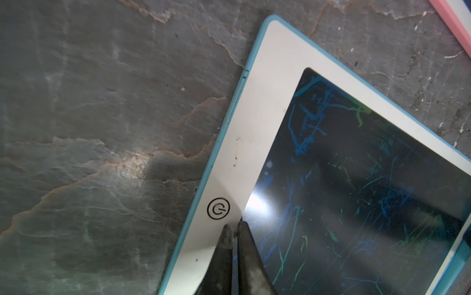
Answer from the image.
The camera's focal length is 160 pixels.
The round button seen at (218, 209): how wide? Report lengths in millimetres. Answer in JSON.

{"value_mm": 13}

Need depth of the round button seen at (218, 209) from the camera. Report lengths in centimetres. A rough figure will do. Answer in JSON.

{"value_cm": 9}

